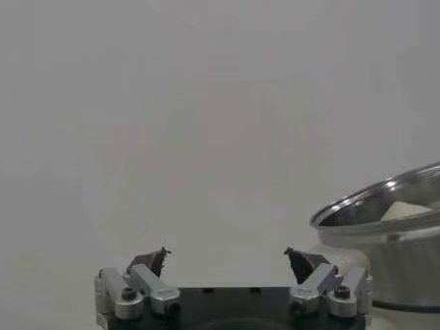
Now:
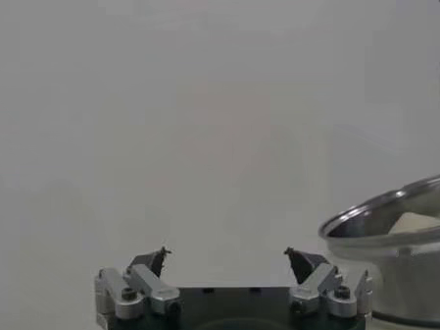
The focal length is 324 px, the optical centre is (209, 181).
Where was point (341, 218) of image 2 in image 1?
[333, 208]
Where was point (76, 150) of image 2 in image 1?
[70, 143]
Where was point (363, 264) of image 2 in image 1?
[353, 253]
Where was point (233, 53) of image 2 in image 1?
[226, 45]
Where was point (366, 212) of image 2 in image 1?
[358, 202]
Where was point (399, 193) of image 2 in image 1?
[389, 184]
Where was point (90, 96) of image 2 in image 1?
[83, 89]
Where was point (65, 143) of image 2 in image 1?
[58, 136]
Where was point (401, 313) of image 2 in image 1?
[389, 298]
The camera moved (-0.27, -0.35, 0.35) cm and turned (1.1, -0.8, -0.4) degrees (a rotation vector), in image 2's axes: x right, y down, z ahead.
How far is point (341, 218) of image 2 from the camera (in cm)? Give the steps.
Match in image 1: (333, 208)
Lens distortion: small
Corrected for the turn = (333, 208) rotated by (-1.1, 0.8, 0.4) degrees = (338, 215)
Parallax in x = 338 − 341 = -3 px, too small to triangulate
Depth by eye ≈ 42.1 cm
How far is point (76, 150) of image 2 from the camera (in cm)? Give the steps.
Match in image 1: (70, 143)
Lens distortion: small
Corrected for the turn = (70, 143) rotated by (-1.1, 0.8, 0.4) degrees = (76, 149)
Parallax in y = 149 − 150 = -1 px, too small to triangulate
Depth by eye ≈ 59.2 cm
